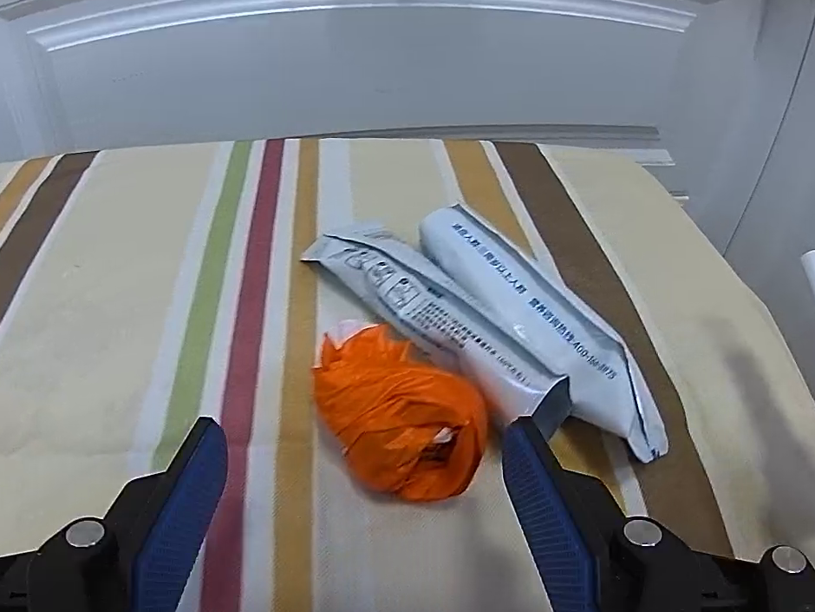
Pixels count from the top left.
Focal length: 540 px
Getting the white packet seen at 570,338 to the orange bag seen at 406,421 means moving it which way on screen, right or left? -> Left.
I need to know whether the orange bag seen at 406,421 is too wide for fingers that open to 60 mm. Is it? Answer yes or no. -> No.
